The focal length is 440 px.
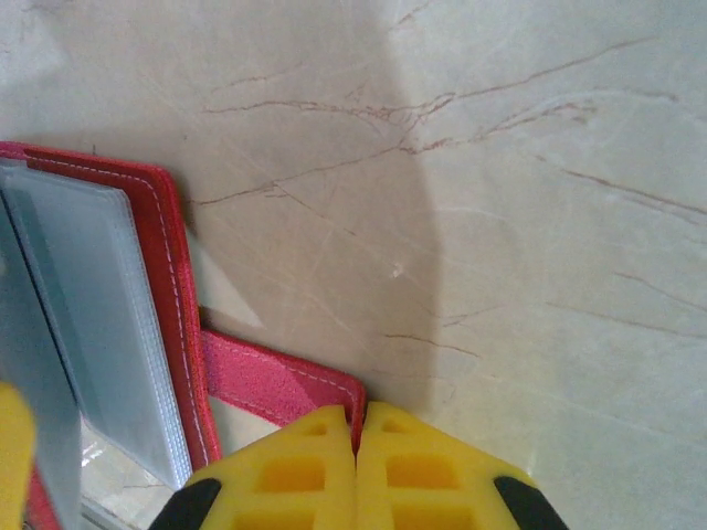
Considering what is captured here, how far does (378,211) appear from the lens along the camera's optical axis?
74 millimetres

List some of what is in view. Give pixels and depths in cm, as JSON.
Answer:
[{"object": "grey-white pockets", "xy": [99, 330], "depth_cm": 11.6}]

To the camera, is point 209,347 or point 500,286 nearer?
point 500,286

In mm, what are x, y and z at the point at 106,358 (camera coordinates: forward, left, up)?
(120, 67, -26)

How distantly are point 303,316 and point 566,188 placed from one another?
0.056 metres

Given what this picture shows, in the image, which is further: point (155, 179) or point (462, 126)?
point (155, 179)

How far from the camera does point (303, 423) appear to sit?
0.081 meters

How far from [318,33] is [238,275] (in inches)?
2.08

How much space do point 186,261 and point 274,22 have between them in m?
0.053

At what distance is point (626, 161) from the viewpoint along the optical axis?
0.054 metres

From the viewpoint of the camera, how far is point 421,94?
0.063 metres

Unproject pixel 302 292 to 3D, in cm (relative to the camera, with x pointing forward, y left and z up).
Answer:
(9.0, 1.0, -0.5)

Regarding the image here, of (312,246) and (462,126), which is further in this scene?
(312,246)

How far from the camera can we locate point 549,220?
61 millimetres

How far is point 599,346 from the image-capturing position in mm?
64

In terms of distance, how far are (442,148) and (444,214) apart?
0.033 feet

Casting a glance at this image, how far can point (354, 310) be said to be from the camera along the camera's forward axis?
8.5cm

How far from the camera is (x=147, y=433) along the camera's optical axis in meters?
0.123
